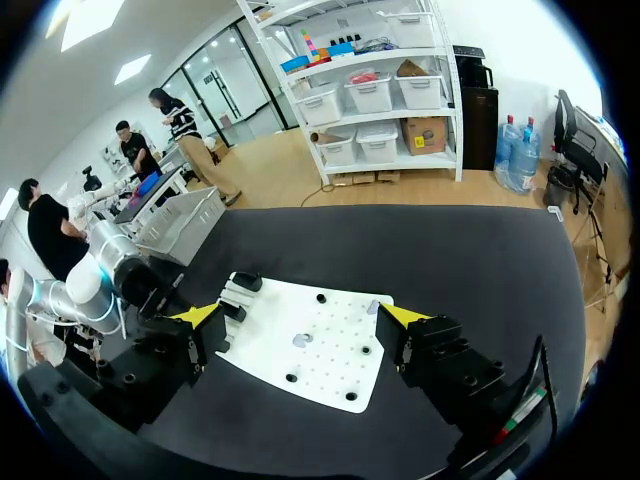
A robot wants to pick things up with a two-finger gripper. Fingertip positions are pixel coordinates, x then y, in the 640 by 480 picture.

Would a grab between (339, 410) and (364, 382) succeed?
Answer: Yes

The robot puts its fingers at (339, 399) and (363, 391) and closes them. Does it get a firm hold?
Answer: Yes

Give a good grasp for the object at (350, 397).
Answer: [[342, 406], [360, 386]]

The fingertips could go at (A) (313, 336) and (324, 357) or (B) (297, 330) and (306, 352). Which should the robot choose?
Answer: B

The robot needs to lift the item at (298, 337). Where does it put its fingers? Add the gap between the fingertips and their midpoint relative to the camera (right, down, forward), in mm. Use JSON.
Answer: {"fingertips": [[297, 331], [307, 350]], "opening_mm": 32, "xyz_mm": [-7, 142, 254]}

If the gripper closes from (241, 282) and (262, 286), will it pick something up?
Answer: No

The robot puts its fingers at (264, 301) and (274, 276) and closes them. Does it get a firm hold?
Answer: No

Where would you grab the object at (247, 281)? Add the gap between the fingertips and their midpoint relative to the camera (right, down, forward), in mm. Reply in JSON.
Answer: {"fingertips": [[249, 300], [262, 272]], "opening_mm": 56, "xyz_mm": [-87, 89, 344]}

